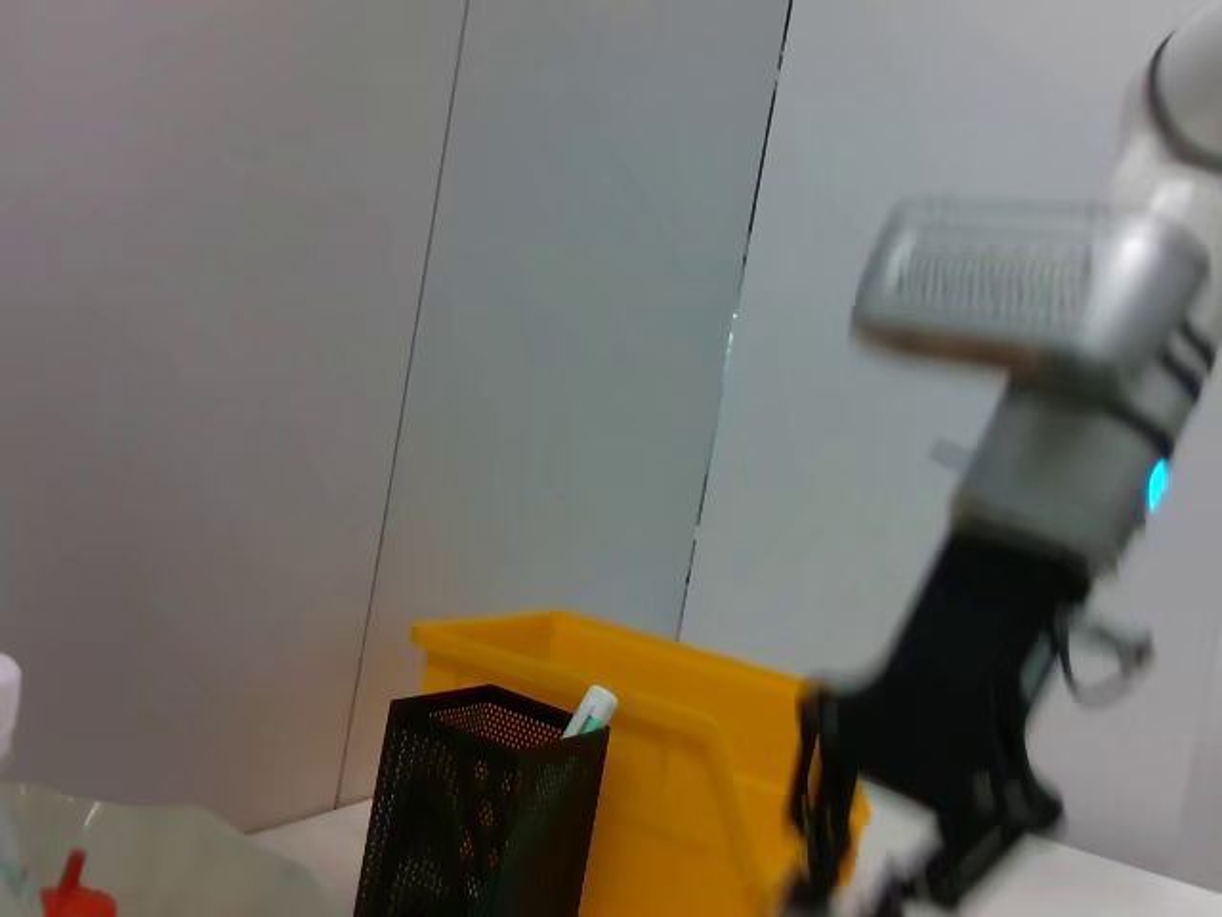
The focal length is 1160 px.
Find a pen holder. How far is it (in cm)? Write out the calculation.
Position in the image: (485, 801)
Edge pixels: (376, 793), (593, 828)
Size in the image = √((593 - 376)² + (828 - 793)²) = 220 px
True size ≈ 9.7 cm
Distance from the camera = focal length · true size / size in the image = 1160 · 9.7 / 220 = 51.1 cm
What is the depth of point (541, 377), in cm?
77.3
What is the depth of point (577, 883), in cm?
51.9
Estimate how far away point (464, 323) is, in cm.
69.4
